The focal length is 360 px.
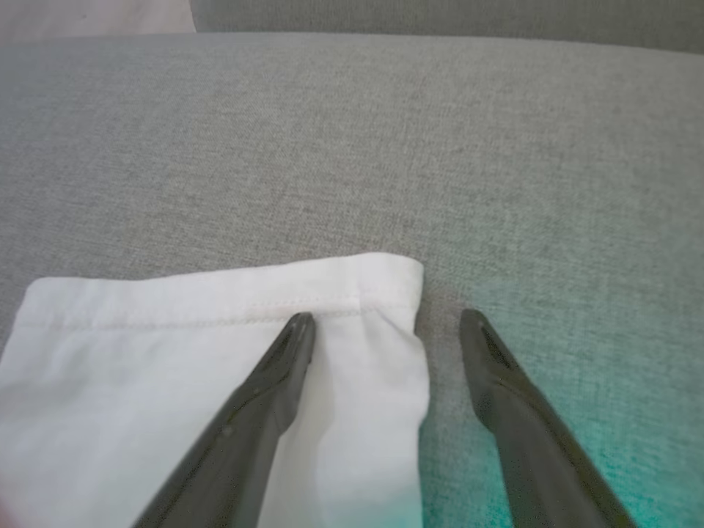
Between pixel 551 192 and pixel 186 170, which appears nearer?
pixel 551 192

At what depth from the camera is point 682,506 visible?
7.0 centimetres

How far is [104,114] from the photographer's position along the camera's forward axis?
0.618 ft

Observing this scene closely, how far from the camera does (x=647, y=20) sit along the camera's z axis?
8.39 inches

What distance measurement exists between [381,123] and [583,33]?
0.191 m

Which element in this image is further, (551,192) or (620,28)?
(620,28)

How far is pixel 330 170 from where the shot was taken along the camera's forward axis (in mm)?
135

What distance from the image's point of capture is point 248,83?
0.174 meters

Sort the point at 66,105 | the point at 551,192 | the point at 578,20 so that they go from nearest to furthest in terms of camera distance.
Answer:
the point at 551,192 < the point at 66,105 < the point at 578,20

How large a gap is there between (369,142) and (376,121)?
0.011m

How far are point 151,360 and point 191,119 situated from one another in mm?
110

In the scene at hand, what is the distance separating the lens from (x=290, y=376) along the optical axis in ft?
0.283

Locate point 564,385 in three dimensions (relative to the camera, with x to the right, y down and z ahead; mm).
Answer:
(54, 31, 85)

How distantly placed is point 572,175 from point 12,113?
27.9 cm

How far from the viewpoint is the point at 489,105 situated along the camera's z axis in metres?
0.136

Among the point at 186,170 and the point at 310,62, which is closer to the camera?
the point at 186,170

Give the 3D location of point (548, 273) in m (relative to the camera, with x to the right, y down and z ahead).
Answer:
(0.056, 0.003, 0.100)

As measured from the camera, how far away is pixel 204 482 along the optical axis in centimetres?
6.0

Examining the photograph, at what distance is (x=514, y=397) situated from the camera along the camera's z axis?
7.2cm

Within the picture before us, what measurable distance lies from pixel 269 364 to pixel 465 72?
0.134 metres

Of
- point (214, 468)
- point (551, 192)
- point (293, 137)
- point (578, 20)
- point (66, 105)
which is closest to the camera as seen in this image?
point (214, 468)

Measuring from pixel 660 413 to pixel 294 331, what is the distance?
0.093m

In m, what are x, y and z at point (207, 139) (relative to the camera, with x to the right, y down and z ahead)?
(-0.060, -0.051, 0.160)
